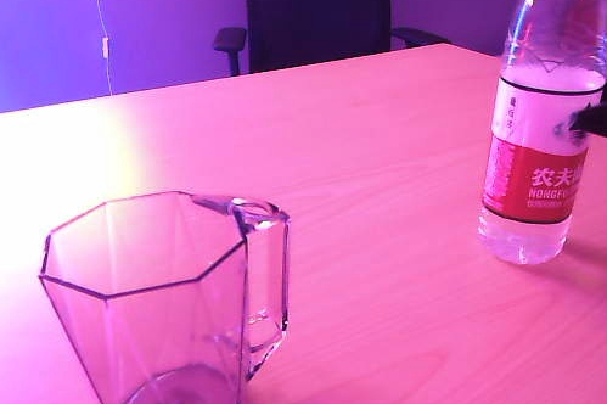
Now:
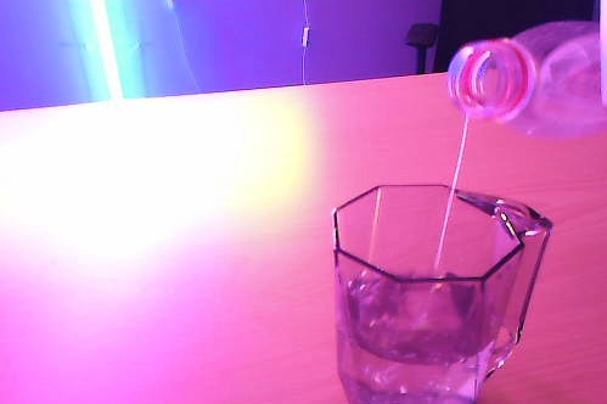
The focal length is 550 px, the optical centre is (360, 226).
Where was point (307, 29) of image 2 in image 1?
[106, 39]
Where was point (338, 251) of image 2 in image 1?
[46, 278]
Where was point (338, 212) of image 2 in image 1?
[53, 235]
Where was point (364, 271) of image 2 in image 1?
[69, 293]
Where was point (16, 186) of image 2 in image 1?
out of view
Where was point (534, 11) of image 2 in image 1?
[337, 11]
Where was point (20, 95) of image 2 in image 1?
out of view
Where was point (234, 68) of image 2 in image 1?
[25, 87]
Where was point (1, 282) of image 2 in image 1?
out of view
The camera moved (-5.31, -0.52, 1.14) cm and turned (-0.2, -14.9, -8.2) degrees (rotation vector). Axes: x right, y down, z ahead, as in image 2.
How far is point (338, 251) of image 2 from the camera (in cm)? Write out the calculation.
Same point in image 1: (46, 278)
Lens distortion: small
Without the rotation = (46, 278) rotated by (0.2, 14.9, 8.2) degrees = (211, 240)
Shift in x = 211 - 338 = -127 px
Pixels from centre = 211 - 360 = -149 px
Depth = (focal length × move right - pixels from centre × move ahead) / shift = (550 × (-5.31) - (-149) × 1.14) / (-127) = (-2920.5 - (-169.86)) / (-127) = -2750.64 / (-127) = 21.7 cm
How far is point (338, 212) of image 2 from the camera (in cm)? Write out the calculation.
Same point in image 1: (53, 235)
Lens distortion: small
Without the rotation = (53, 235) rotated by (0.2, 14.9, 8.2) degrees = (221, 202)
Shift in x = 221 - 338 = -117 px
Pixels from centre = 221 - 360 = -139 px
Depth = (focal length × move right - pixels from centre × move ahead) / shift = (550 × (-5.31) - (-139) × 1.14) / (-117) = (-2920.5 - (-158.46)) / (-117) = -2762.04 / (-117) = 23.6 cm
